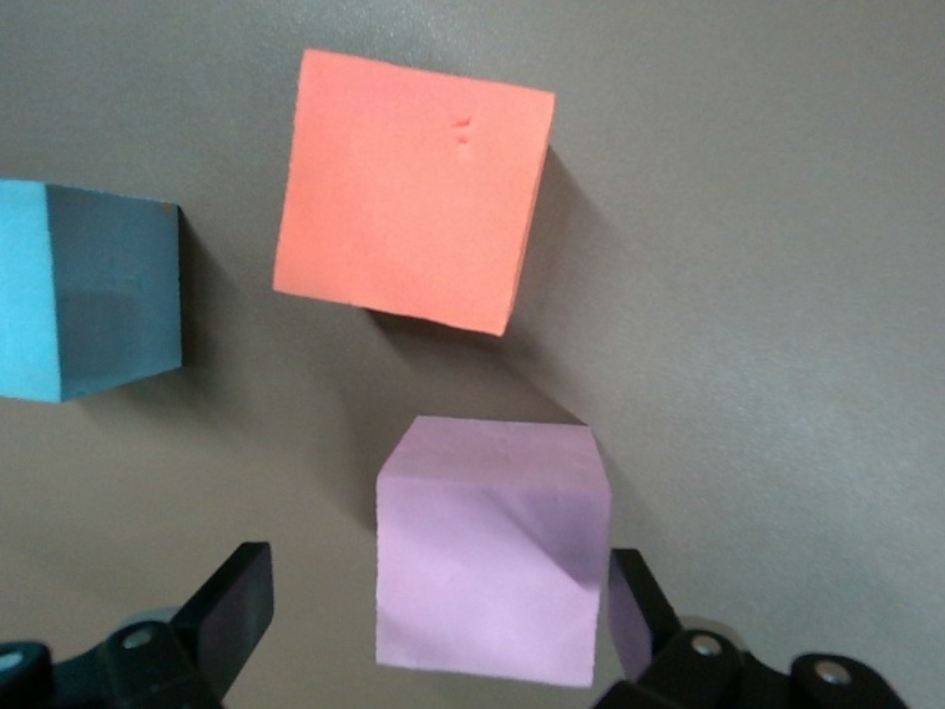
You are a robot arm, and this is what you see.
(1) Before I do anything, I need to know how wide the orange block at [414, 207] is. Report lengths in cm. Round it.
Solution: 6 cm.
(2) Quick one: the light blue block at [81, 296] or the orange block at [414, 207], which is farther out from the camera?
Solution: The light blue block.
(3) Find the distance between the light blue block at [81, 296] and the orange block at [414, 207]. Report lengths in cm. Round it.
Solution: 11 cm.
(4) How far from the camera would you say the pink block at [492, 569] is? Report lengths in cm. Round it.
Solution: 16 cm.
